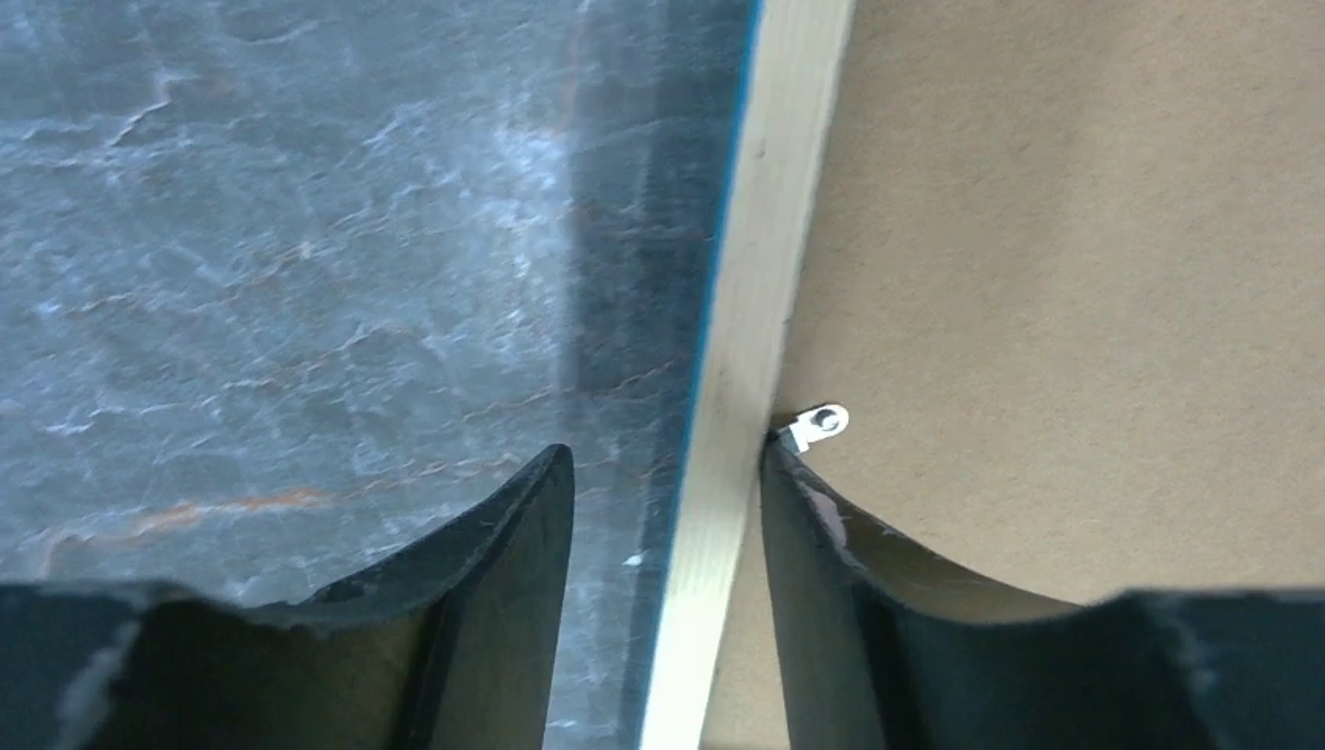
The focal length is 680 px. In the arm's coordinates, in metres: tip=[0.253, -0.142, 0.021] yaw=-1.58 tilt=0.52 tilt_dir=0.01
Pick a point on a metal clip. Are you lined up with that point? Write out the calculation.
Metal clip: pixel (821, 422)
Going straight down, the gripper lands at: (665, 436)
Offset right in the image ≈ 0.036 m
Offset up in the image ≈ 0.004 m
Image right, in the arm's axes = (cos(yaw), sin(yaw)) = (cos(-1.58), sin(-1.58)) = (-0.009, -1.000)
Image up, in the arm's axes = (-sin(yaw), cos(yaw)) = (1.000, -0.009)
Move = offset right × image right + offset up × image up = 0.036 × (-0.009, -1.000) + 0.004 × (1.000, -0.009) = (0.004, -0.036) m
Target = tip + move = (0.253, -0.142) + (0.004, -0.036) = (0.257, -0.178) m
Distance to move = √(0.004² + (-0.036)²) = 0.036 m
Lined up (within 0.02 m)? 0.036 ≥ 0.02, so no
